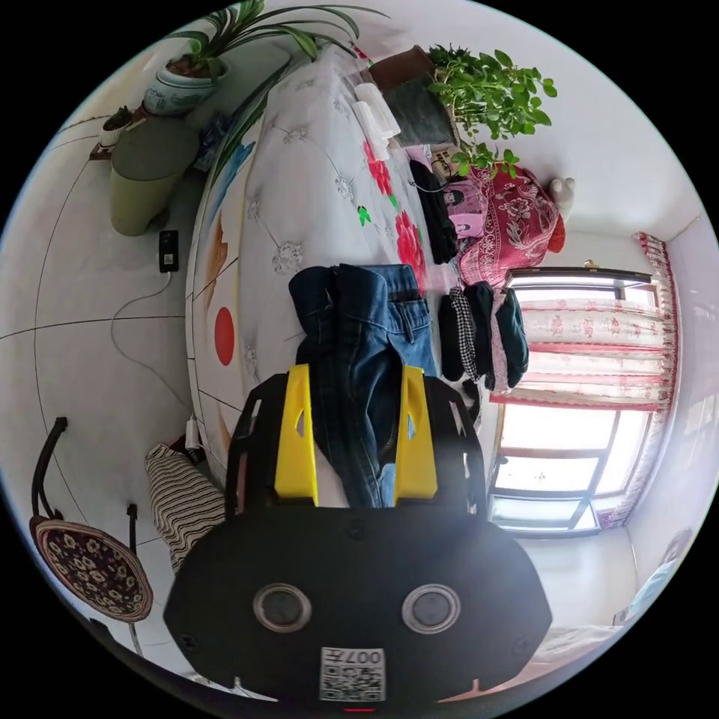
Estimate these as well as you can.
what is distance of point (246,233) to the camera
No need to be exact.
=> about 22 centimetres
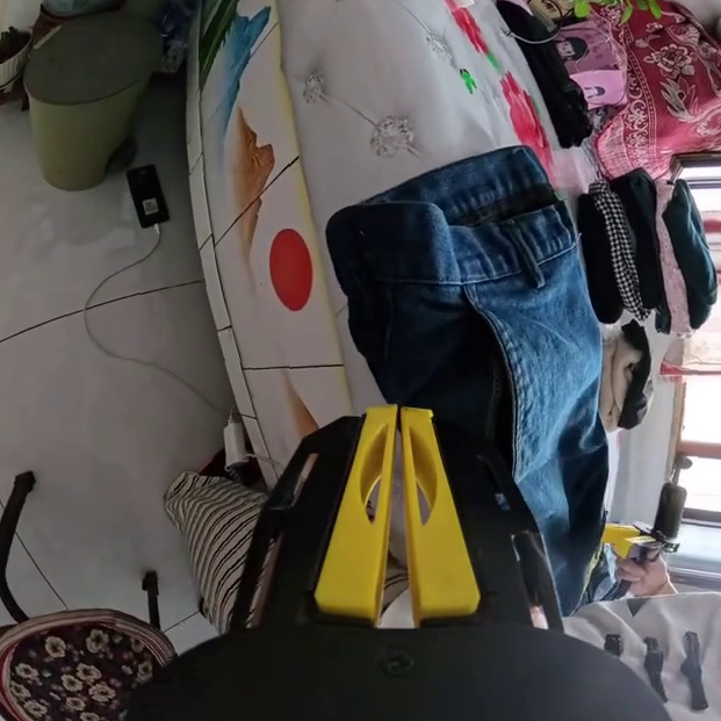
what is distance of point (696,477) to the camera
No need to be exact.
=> about 154 centimetres
